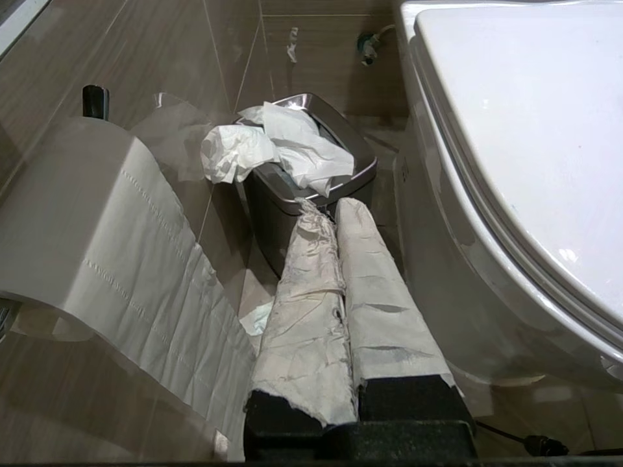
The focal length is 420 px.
**Question:** Estimate the distance that separates the spot at 559,57 and the steel bin seen at 292,188.
Options: 19 cm | 37 cm | 10 cm | 70 cm
**Answer:** 37 cm

**Question:** Estimate the distance that separates the spot at 97,355 and the spot at 622,353.
Options: 22 cm | 167 cm | 85 cm | 43 cm
**Answer:** 43 cm

**Question:** Estimate the distance that separates the spot at 1,252 and the spot at 566,168.
Options: 93 cm | 21 cm | 10 cm | 45 cm
**Answer:** 45 cm

**Question:** Estimate the distance that separates the spot at 128,59 and the spot at 498,227.
Options: 4 cm | 18 cm | 8 cm | 37 cm
**Answer:** 37 cm

**Question:** How far into the scene is the steel bin seen at 292,188, counting from the camera?
Options: 62 cm | 34 cm
**Answer:** 62 cm

**Question:** i need the depth for the spot at 498,227
Options: 26 cm | 40 cm
**Answer:** 40 cm

**Question:** Please verify whether the lens is less than 30 cm from the spot at 559,57.
Options: No | Yes
**Answer:** No

